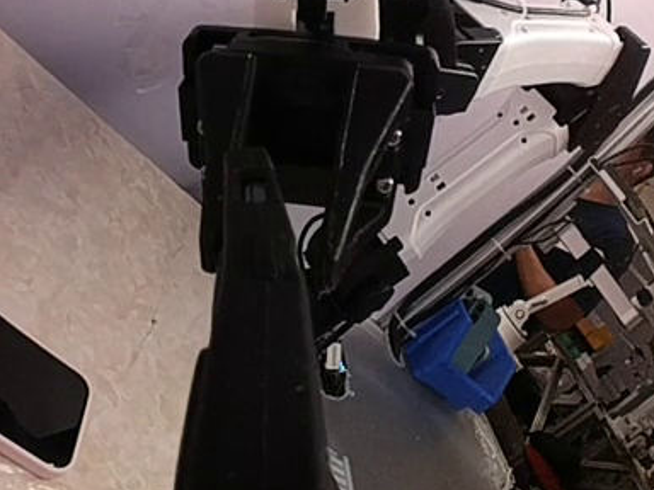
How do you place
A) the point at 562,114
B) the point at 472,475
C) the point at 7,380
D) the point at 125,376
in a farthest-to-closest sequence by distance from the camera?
1. the point at 472,475
2. the point at 562,114
3. the point at 125,376
4. the point at 7,380

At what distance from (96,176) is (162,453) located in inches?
10.73

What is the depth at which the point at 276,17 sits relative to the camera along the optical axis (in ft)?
0.726

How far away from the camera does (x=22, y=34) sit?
0.611 m

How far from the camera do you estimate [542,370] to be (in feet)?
13.218

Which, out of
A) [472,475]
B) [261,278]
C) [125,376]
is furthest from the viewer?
[472,475]

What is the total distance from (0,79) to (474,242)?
25.22 inches

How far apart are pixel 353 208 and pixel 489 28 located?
0.225 meters

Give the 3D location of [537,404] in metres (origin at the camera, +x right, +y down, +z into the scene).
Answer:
(1.455, 1.101, 3.896)

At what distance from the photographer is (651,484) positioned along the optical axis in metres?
2.984

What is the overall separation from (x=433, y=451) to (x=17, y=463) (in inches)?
22.07

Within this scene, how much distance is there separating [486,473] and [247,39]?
77.7 centimetres

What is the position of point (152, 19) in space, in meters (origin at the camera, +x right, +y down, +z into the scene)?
(-0.195, -0.256, 0.629)

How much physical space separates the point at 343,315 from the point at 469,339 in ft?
1.169

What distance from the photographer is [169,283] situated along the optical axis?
501 mm

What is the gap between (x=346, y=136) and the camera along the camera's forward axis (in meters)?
0.192

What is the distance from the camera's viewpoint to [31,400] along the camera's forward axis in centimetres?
28.0

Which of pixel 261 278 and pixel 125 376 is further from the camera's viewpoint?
pixel 125 376

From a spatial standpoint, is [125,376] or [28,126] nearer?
[125,376]

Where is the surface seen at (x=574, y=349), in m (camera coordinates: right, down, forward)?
(1.733, 0.747, 3.942)

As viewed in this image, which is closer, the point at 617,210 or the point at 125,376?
the point at 125,376

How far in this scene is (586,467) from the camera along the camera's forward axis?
10.508 ft

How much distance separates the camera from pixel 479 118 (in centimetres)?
55.0
